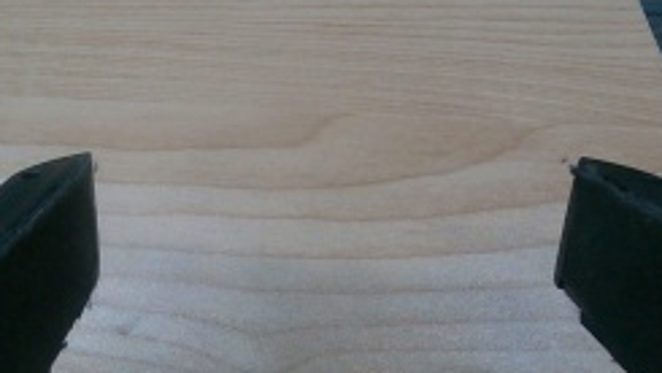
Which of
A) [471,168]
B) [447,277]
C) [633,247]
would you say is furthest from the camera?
[471,168]

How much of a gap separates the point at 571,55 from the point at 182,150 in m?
0.120

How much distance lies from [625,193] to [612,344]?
0.072 ft

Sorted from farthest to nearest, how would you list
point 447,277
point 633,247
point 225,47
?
1. point 225,47
2. point 447,277
3. point 633,247

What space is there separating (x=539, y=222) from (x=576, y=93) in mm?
50

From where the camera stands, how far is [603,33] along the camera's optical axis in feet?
0.626

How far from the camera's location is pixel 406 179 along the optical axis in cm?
15.4

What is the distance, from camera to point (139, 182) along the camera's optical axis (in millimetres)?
152

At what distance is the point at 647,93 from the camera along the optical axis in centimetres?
17.4

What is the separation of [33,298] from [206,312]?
0.060 m

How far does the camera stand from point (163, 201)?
148 millimetres

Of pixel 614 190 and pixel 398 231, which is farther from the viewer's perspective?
pixel 398 231

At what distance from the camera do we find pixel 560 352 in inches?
4.94

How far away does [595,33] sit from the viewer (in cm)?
19.1

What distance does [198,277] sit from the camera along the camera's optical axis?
0.134m

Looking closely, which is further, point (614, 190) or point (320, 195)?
point (320, 195)

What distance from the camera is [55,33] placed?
192 mm

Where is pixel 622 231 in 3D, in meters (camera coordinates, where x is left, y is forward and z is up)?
(-0.039, 0.085, -0.006)

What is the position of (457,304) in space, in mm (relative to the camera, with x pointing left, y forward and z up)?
(-27, 132, -25)

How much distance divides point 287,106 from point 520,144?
64 mm

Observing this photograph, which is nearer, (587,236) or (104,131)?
(587,236)

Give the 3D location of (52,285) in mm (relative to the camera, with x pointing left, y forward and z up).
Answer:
(38, 77, -13)

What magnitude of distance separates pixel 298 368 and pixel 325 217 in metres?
0.038
